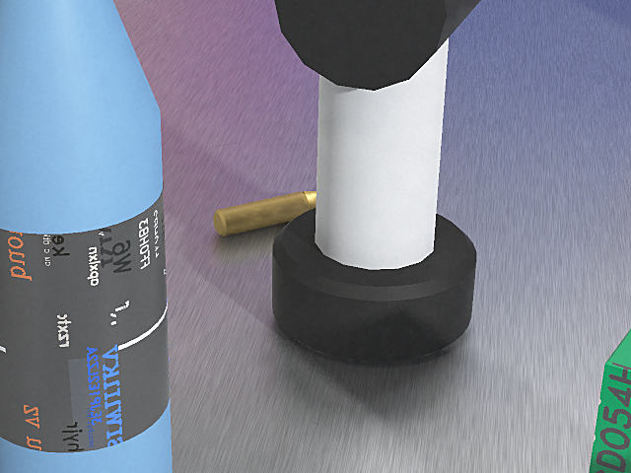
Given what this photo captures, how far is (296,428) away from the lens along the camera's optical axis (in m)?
0.487

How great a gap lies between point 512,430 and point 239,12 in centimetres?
49.0

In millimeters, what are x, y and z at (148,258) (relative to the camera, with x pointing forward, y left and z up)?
(393, 49, -7)

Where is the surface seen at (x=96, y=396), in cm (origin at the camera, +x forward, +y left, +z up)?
(39.9, 6.5, -4.8)

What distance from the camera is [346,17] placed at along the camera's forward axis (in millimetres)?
467

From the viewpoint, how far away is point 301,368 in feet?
1.714

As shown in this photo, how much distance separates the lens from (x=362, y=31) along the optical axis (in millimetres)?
468

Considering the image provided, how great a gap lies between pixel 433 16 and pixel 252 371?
15.7cm

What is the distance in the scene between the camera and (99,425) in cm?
40.4

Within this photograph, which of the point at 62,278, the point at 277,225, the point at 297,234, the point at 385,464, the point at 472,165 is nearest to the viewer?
the point at 62,278

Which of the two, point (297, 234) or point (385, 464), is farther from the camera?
point (297, 234)

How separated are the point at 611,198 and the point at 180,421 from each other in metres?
0.276

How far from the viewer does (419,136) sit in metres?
0.501

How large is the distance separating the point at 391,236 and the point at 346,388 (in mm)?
61

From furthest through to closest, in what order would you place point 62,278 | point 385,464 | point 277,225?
point 277,225
point 385,464
point 62,278

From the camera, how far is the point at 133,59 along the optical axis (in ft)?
1.237

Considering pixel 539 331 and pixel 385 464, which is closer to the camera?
pixel 385 464

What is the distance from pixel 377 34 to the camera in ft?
1.530

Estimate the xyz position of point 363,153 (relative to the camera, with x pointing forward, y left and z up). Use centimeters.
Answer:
(50.0, -1.8, 3.1)

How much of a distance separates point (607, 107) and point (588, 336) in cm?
25.6

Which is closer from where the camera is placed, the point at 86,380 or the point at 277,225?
the point at 86,380

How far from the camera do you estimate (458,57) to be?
83.8cm

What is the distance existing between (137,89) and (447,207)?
0.299m
